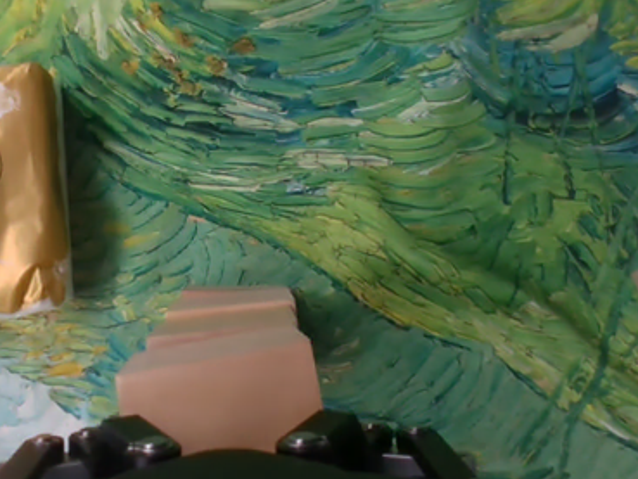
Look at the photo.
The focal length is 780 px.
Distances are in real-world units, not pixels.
measured distance pixel 484,448 to pixel 82,19 ... 0.355 m
pixel 414,25 distance from viewpoint ... 0.479 m
pixel 443,66 depth ... 0.479 m
distance from camera to pixel 609,313 ... 0.490 m
3D distance between pixel 54,166 and pixel 210,123 ... 0.098 m
depth reading for pixel 484,448 ... 0.483 m
pixel 414,25 ↔ pixel 443,66 distance ... 0.031 m
